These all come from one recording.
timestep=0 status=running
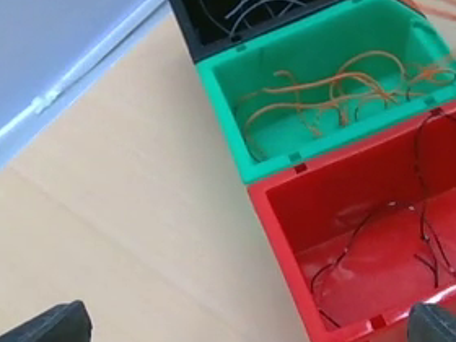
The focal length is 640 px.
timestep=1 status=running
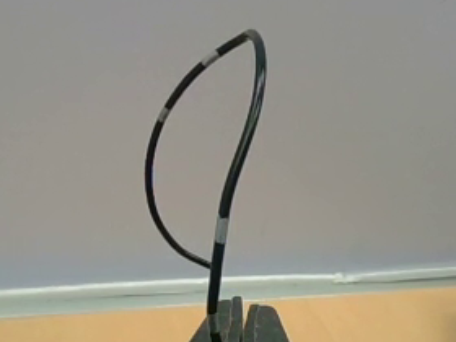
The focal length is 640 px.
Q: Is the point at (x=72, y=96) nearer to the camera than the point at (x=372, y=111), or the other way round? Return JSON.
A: {"estimate": "point at (x=72, y=96)"}
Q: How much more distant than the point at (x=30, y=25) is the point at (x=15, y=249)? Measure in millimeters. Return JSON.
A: {"estimate_mm": 90}
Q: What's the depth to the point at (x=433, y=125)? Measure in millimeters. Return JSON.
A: {"estimate_mm": 679}
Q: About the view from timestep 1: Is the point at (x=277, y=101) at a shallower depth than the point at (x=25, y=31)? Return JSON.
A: {"estimate": false}
